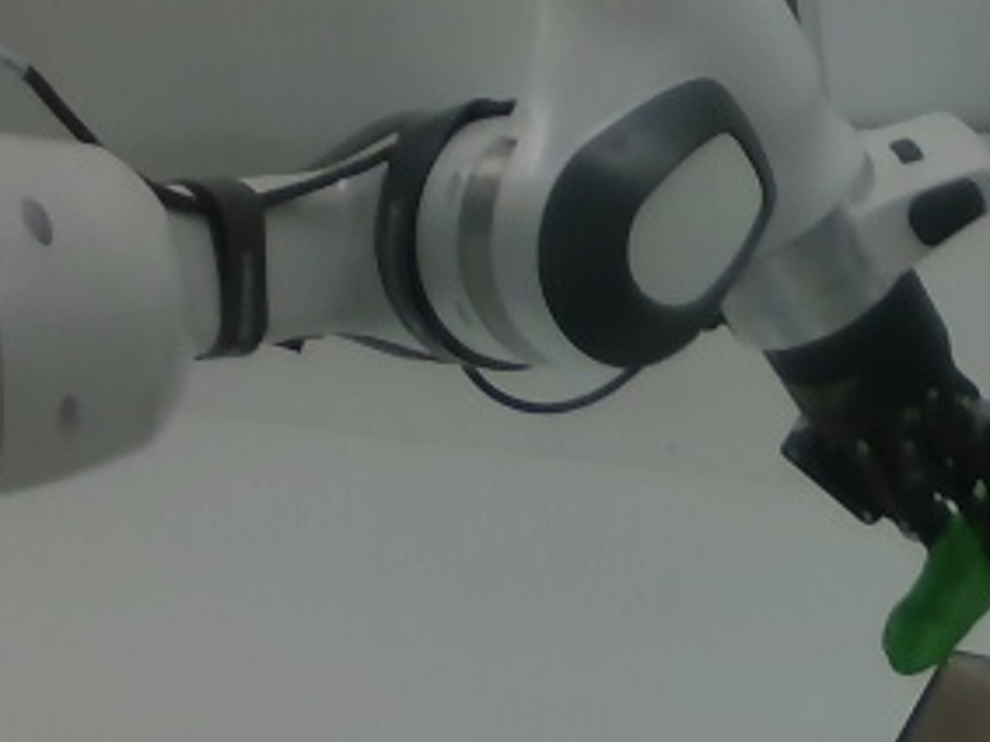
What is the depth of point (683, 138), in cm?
77.0
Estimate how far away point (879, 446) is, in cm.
95.5
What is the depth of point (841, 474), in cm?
99.3
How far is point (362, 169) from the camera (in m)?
0.83
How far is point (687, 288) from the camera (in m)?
0.78
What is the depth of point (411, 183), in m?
0.81
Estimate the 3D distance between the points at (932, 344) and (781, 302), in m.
0.08
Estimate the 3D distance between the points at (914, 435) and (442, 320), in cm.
22.6
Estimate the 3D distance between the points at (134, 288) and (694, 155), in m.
0.23
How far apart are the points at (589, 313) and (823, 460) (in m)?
0.24
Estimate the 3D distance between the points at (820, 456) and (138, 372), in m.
0.41
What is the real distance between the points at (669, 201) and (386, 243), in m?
0.12
